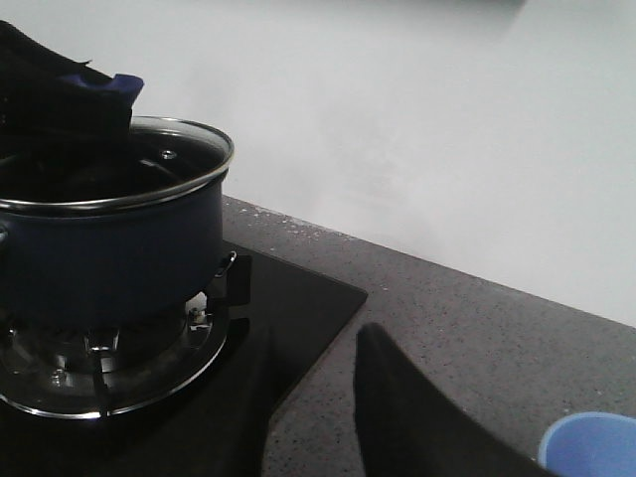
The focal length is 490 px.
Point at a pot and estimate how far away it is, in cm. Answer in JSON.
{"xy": [111, 236], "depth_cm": 27.2}
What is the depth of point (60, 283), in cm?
28.0
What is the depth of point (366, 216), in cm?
56.1
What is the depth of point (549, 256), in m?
0.479
